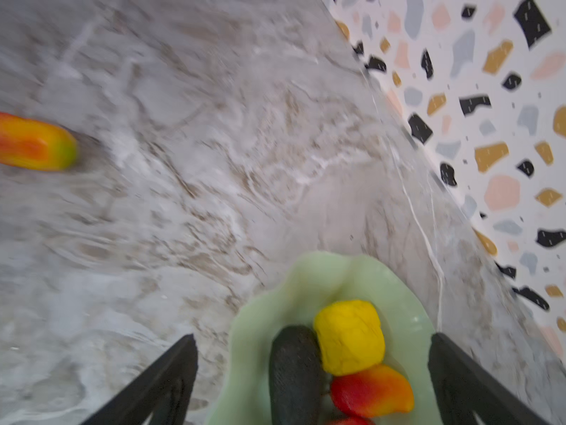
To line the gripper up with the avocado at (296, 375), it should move 0.013 metres to the left and 0.124 metres down.
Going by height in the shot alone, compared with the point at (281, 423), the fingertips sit higher.
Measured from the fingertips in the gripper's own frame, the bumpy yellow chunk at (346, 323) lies 0.033 metres to the right, 0.104 metres down and 0.093 metres forward.
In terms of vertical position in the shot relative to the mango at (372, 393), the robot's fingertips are further up.
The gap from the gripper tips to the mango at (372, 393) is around 0.180 metres.
